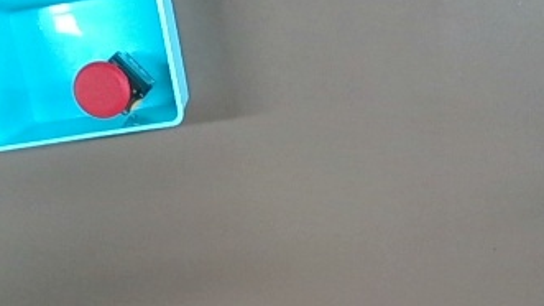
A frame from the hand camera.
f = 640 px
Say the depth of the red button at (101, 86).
The camera is 16.9in from the red button at (101, 86).
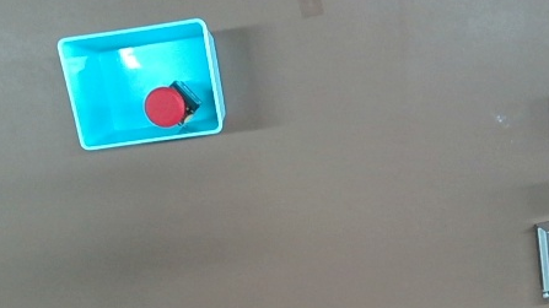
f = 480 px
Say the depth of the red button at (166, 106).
The camera is 17.8in from the red button at (166, 106).
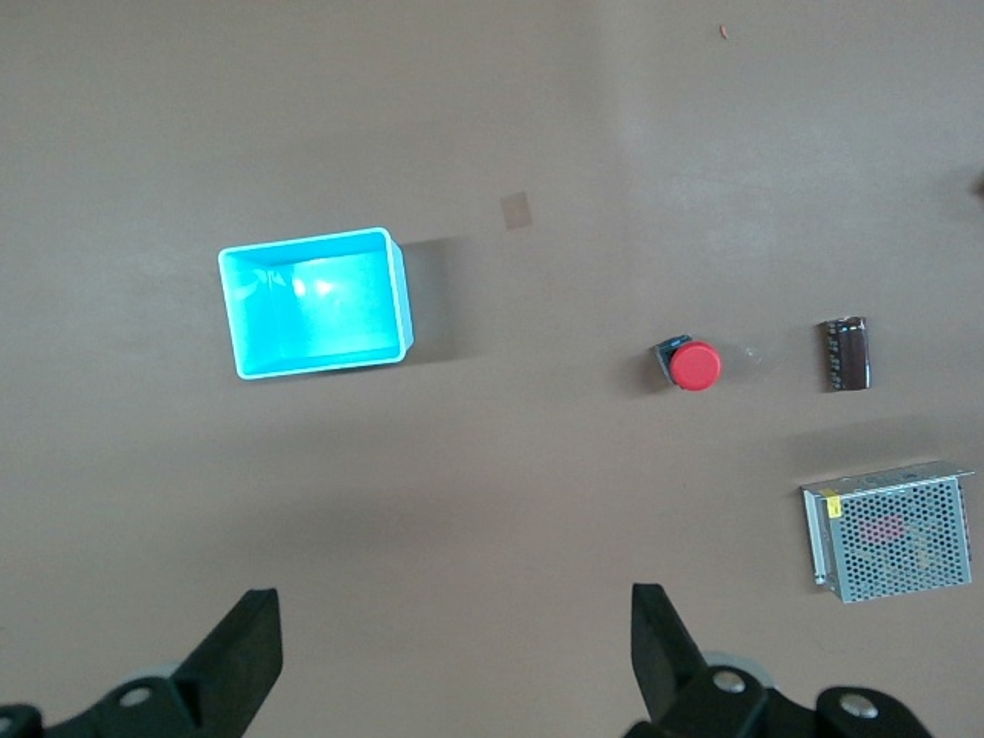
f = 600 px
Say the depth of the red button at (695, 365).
The camera is 18.4in from the red button at (695, 365).
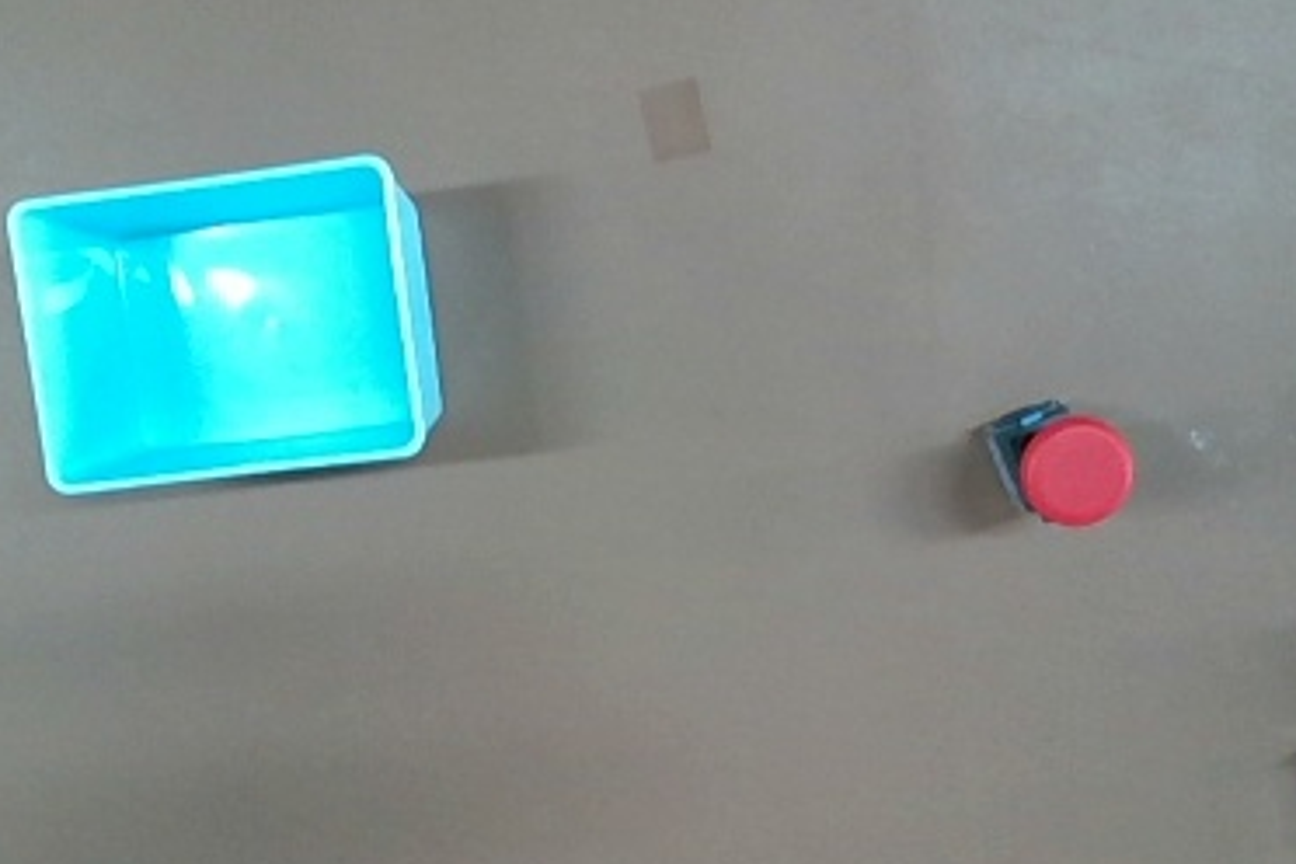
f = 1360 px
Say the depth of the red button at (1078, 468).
The camera is 18.5in from the red button at (1078, 468).
